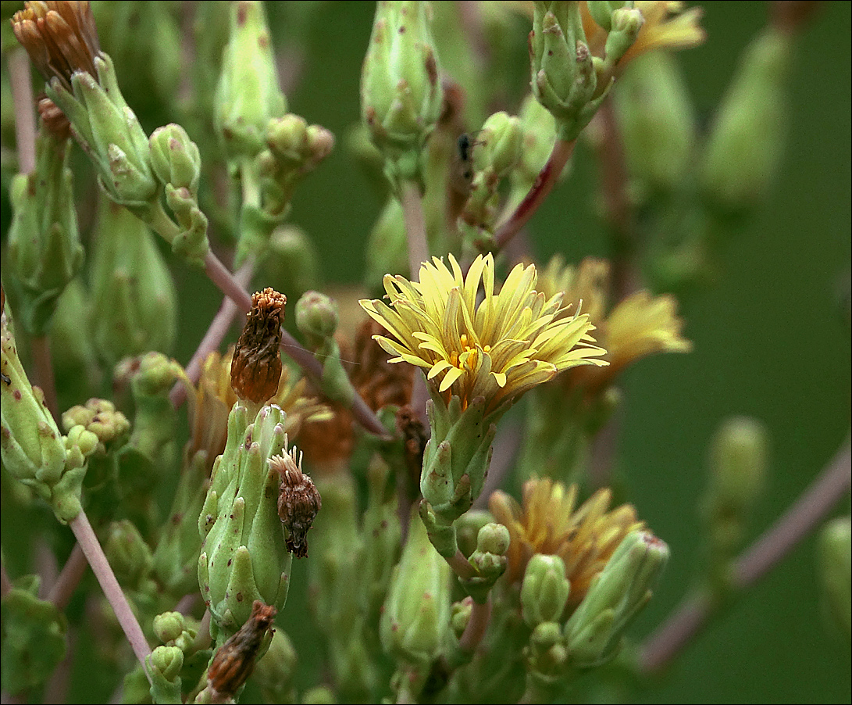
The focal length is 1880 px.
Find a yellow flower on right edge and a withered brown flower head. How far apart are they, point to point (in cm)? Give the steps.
Yellow flower on right edge: at (616, 324), depth ≈ 12.2 cm
Withered brown flower head: at (563, 530), depth ≈ 11.1 cm
Offset in the image plane ≈ 1.3 cm
Depth offset = 12.2 − 11.1 = 1.1 cm
Distance = √(offset in the image plane² + depth offset²) = √(1.3² + 1.1²) = 1.7 cm
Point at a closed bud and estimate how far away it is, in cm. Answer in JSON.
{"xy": [44, 234], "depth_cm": 11.1}
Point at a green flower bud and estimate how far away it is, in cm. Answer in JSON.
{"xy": [244, 523], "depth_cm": 9.7}
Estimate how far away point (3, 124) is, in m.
0.118
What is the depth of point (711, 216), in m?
0.158
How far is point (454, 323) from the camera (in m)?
0.095
